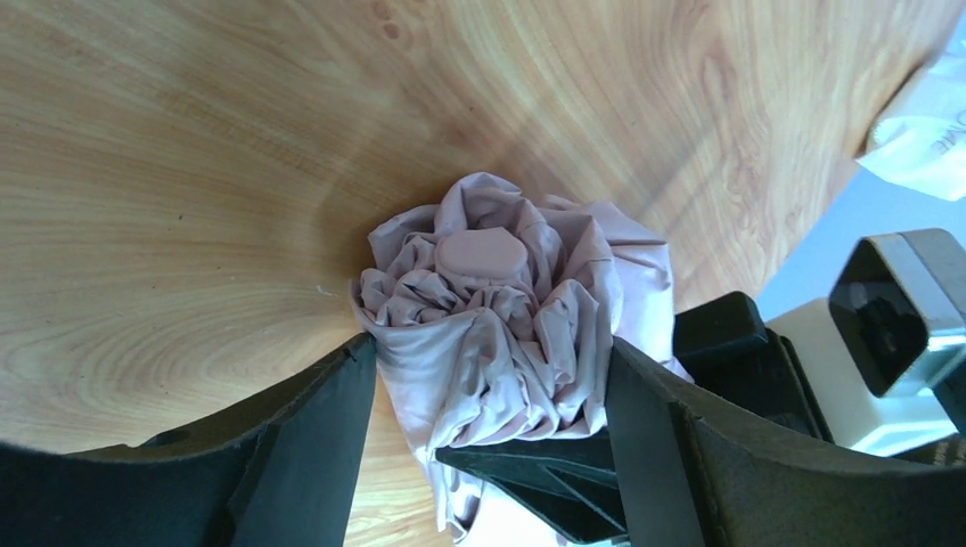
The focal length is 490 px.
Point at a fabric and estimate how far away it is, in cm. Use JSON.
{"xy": [494, 344], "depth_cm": 12.8}
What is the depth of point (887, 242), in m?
0.148
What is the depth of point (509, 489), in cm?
19.1
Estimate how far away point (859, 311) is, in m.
0.162
